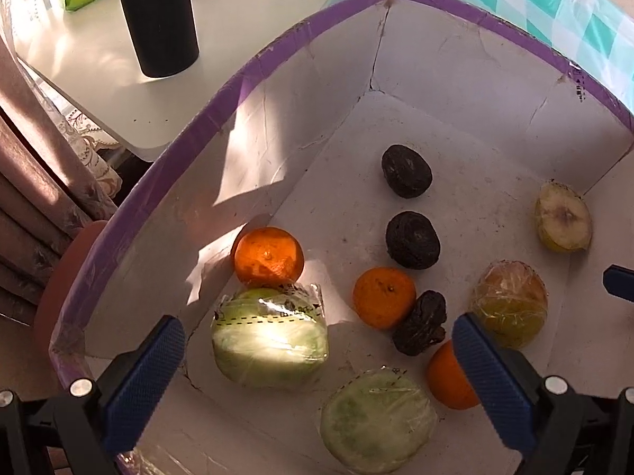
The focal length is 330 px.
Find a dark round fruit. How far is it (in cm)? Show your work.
Pixel: (407, 173)
Opposite edges: (385, 151), (425, 191)
Size in the image = √((425 - 385)² + (191 - 151)²) = 57 px
Physical size ≈ 4.1 cm
Depth = focal length × physical size / size in the image = 330 × 4.1 / 57 = 23.7 cm
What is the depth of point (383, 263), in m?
0.222
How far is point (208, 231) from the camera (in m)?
0.164
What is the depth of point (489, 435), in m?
0.168
